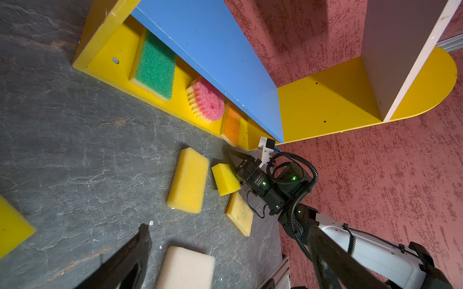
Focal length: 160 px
To shift the view from the green sponge @ column 153, row 68 toward the golden rectangular foam sponge @ column 227, row 183, should the camera pan right or left?
right
Scanning this image left to right, as in English, would you reach the green sponge @ column 153, row 68 after or before the centre?
before
